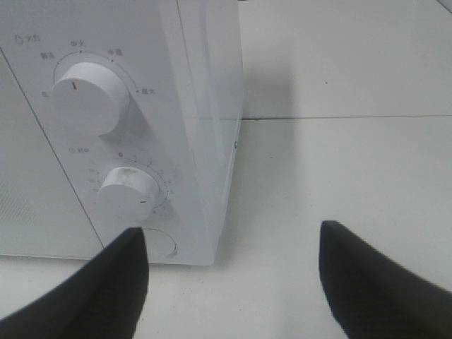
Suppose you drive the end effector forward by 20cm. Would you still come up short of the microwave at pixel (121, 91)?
no

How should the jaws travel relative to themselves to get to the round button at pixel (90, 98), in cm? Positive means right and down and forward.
[-6.9, -3.4, +8.4]

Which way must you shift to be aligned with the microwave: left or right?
left

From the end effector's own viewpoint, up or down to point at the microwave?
up

